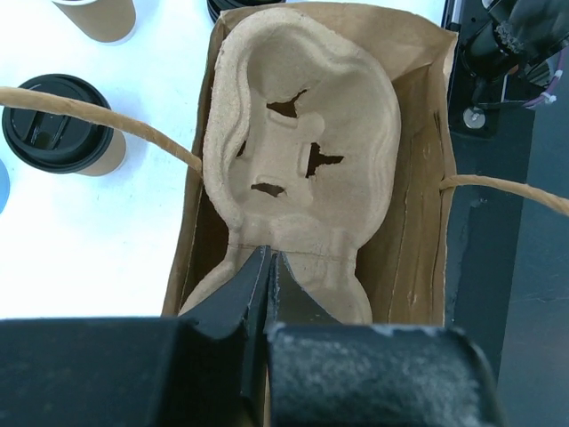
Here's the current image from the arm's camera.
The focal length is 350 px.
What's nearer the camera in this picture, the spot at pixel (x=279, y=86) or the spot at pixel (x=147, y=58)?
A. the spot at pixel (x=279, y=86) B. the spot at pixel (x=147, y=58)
A.
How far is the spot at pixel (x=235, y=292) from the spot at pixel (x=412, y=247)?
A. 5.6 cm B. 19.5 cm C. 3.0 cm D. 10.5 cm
D.
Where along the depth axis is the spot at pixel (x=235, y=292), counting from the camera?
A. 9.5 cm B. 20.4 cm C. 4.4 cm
A.
